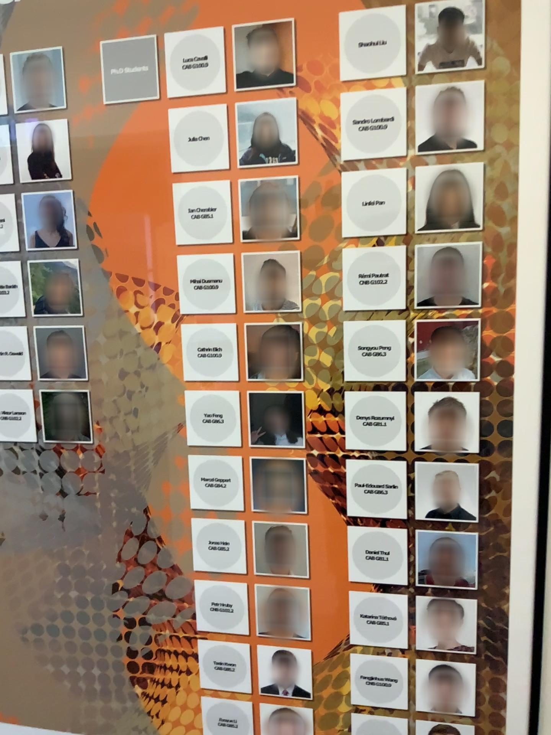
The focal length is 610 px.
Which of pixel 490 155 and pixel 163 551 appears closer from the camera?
pixel 490 155

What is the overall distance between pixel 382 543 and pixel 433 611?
0.11 meters

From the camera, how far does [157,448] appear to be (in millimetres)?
831

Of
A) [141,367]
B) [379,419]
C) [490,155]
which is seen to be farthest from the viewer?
[141,367]

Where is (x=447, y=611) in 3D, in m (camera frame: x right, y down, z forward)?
(0.22, 0.32, 0.78)

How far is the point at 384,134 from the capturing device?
0.71 m

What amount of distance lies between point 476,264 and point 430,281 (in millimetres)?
55

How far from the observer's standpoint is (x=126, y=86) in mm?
769

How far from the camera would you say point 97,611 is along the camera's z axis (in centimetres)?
89

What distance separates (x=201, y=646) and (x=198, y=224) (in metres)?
0.58

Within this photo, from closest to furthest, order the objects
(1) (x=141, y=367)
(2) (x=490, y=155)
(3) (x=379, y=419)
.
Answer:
1. (2) (x=490, y=155)
2. (3) (x=379, y=419)
3. (1) (x=141, y=367)

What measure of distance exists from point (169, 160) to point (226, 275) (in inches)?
6.3

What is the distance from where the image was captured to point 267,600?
2.72 ft

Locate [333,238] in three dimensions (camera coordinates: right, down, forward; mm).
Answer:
(71, -147, 744)

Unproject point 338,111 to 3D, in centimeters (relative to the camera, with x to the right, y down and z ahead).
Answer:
(8, -29, 72)

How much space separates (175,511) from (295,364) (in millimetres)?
267

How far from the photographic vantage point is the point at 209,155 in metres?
0.76

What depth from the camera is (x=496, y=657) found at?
0.78 metres

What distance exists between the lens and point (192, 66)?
75 cm

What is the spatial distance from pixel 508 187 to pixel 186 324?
1.38 feet

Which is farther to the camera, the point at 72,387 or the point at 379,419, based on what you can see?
the point at 72,387

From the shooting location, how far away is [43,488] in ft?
2.88

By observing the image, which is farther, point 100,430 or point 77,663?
point 77,663
